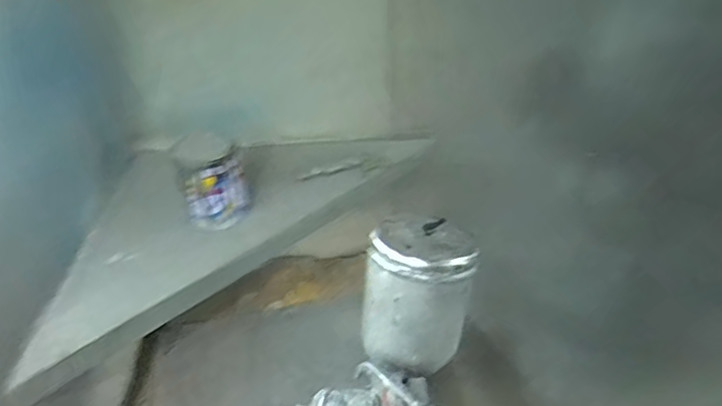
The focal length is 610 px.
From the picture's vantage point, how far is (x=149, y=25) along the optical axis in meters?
1.156

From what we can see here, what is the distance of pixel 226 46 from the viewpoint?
1197 millimetres

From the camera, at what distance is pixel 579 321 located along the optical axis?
5.999 feet

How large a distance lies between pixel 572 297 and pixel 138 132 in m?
1.258

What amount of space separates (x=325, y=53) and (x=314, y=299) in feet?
1.618

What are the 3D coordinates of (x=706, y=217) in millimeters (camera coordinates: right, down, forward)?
(923, 38, 1658)

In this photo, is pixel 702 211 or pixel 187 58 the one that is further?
pixel 702 211

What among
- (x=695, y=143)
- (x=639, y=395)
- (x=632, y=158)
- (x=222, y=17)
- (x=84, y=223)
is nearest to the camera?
(x=84, y=223)

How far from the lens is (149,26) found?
1156 millimetres

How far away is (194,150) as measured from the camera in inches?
38.27

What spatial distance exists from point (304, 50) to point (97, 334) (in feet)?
2.127

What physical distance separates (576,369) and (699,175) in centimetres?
69.0

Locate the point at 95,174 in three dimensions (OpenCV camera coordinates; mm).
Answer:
(-471, -50, 1084)

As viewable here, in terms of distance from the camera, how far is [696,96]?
58.51 inches

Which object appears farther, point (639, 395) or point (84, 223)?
point (639, 395)

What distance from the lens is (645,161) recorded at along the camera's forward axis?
66.68 inches

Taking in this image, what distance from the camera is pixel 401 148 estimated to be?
49.00 inches

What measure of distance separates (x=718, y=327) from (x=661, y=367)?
20.1 centimetres

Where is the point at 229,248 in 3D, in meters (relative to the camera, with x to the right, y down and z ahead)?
(-0.213, 0.073, 0.991)

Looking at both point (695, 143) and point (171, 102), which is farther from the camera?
point (695, 143)

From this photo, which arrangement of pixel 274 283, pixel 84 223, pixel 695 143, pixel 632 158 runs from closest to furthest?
pixel 84 223 → pixel 274 283 → pixel 695 143 → pixel 632 158

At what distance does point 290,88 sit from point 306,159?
17.4cm

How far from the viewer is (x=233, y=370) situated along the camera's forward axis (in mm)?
1133
